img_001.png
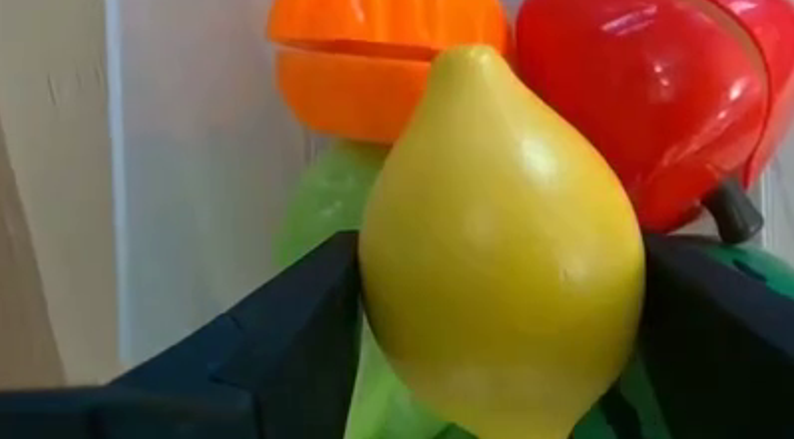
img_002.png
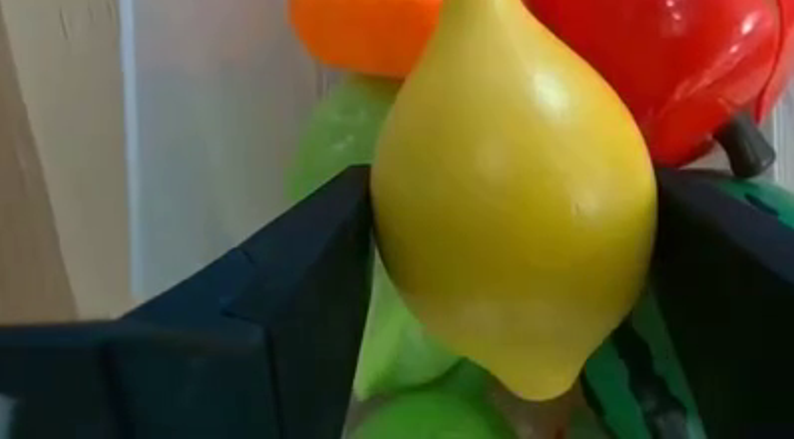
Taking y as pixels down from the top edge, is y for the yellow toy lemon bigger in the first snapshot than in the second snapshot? yes
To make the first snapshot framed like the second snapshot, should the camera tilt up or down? down
